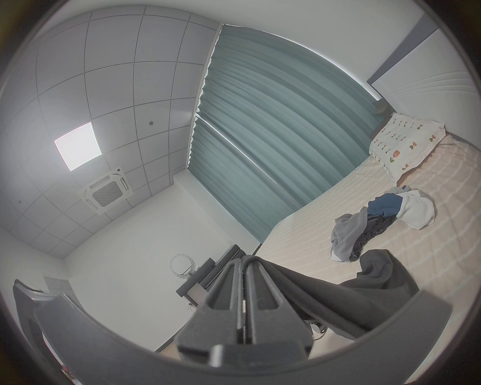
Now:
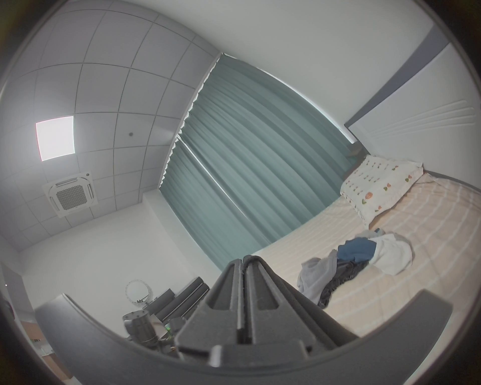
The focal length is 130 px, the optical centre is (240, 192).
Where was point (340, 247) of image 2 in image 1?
[370, 202]
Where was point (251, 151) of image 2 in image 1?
[274, 117]
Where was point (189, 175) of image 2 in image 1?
[215, 150]
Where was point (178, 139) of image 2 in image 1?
[197, 117]
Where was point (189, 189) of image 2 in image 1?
[216, 163]
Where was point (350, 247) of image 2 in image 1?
[379, 202]
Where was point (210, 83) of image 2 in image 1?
[218, 56]
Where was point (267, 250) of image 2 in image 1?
[299, 213]
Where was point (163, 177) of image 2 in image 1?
[189, 156]
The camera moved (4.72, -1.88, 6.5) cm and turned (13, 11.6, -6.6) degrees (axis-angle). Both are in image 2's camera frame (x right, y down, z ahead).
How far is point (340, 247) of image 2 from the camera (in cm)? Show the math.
Match in image 1: (370, 202)
Lens distortion: too large to triangulate
Estimated depth ≈ 46.6 cm
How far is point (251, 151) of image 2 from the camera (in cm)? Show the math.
Match in image 1: (274, 117)
Lens distortion: too large to triangulate
Estimated depth ≈ 170.1 cm
